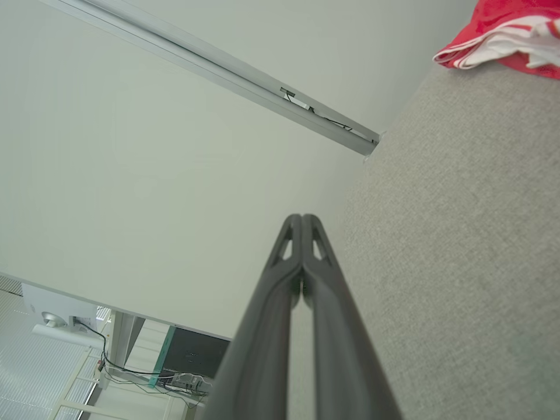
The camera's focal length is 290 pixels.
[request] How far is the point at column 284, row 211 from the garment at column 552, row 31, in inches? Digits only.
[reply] 28.4
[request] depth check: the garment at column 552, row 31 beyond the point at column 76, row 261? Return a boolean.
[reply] false
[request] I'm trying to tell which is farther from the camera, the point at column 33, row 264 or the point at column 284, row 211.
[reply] point at column 33, row 264
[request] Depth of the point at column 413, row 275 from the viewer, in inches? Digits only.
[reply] 8.5
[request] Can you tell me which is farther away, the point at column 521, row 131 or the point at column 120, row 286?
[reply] point at column 120, row 286
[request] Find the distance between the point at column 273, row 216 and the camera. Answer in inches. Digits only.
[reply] 33.6
